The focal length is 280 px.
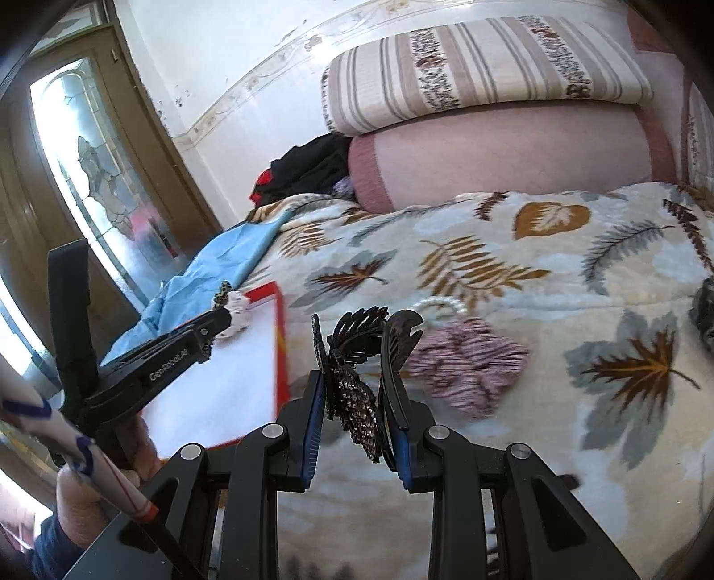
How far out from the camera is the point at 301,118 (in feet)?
2.557

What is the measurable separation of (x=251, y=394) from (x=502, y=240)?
1.192 feet

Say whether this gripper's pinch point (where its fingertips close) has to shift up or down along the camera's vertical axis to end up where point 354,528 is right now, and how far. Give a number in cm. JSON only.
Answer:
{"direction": "down", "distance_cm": 11.4}

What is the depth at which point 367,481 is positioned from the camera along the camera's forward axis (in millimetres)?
170

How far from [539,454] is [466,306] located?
0.544 ft

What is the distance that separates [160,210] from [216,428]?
114.8 centimetres

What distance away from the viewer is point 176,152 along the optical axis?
3.116ft

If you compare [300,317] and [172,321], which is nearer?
[300,317]

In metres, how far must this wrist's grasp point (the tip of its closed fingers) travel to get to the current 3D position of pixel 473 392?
0.096

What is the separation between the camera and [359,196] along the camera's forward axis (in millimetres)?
637

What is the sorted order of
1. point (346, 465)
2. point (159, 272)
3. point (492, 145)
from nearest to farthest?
1. point (346, 465)
2. point (492, 145)
3. point (159, 272)

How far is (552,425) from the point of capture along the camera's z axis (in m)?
0.143

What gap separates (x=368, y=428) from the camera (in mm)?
99

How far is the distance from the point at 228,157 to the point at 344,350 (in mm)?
1249

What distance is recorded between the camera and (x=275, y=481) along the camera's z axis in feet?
0.206

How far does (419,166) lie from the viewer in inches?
19.81

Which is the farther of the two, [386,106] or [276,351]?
[386,106]

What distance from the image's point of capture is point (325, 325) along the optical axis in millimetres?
327

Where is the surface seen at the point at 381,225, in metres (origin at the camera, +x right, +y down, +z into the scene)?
(0.055, -0.158, 0.505)

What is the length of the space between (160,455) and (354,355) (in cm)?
29.9

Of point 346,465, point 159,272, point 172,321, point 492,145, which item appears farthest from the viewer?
point 159,272

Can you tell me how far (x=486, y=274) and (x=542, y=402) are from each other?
167 mm

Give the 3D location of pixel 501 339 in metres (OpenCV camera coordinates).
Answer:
(0.114, 0.024, 0.186)

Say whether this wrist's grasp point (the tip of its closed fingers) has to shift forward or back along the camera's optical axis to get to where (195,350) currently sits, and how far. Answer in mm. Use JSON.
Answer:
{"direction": "forward", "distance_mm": 21}

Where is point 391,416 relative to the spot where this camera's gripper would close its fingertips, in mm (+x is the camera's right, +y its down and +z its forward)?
(12, 0, -43)

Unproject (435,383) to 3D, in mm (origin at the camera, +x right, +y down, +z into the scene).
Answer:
(62, 56, 192)

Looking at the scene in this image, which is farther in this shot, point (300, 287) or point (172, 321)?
point (172, 321)
